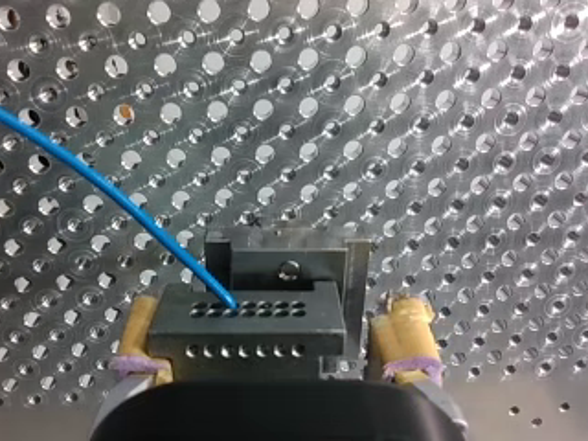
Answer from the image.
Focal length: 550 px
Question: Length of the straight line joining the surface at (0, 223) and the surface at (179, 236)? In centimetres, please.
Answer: 8.2 cm

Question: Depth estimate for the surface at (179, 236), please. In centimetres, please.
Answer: 27.2 cm

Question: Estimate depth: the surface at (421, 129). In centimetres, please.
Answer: 26.2 cm

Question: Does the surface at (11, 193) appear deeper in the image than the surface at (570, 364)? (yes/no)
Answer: no

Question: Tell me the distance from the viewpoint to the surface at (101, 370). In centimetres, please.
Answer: 28.8 cm

